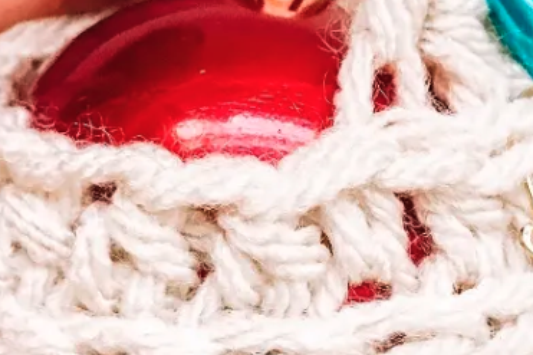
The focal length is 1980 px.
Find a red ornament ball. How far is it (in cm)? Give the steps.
Pixel: (197, 76)
Edge pixels: (30, 91), (341, 62)
Apparent size = √((341 − 30)² + (91 − 62)²) = 312 px
Actual size ≈ 2.5 cm
Distance from the camera = focal length × actual size / apparent size = 1980 × 2.5 / 312 = 15.9 cm
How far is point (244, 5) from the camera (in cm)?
16.8
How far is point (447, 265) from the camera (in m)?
0.157
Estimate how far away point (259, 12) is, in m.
0.167
